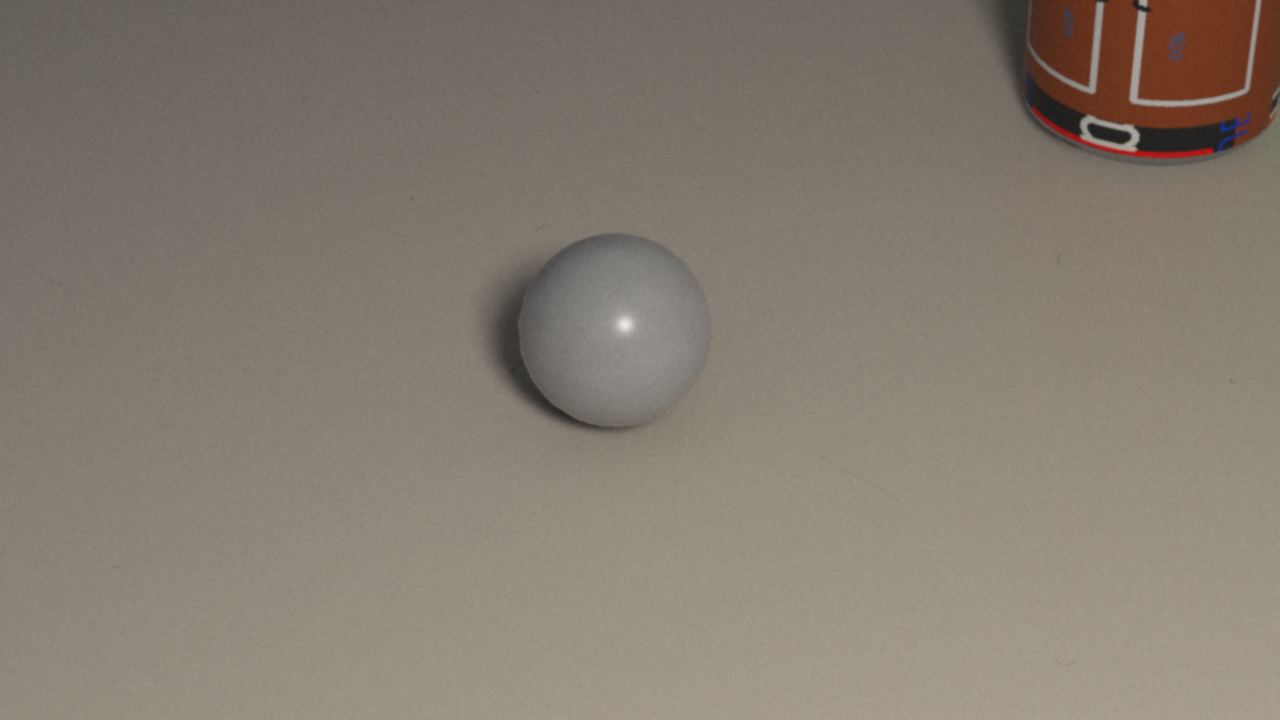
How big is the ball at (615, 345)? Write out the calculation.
Real size ≈ 4.2 cm
Edges: (615, 233), (615, 426)
Size in pixels = 426 - 233 = 193 px
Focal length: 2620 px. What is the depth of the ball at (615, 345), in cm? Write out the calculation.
Depth = focal length · real size / size in pixels = 2620 · 4.2 / 193 = 57.0 cm
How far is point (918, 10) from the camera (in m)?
0.73
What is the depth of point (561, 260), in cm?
56.9
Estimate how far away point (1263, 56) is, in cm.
65.4
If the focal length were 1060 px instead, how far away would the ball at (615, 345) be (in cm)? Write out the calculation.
Depth = focal length · real size / size in pixels = 1060 · 4.2 / 193 = 23.1 cm
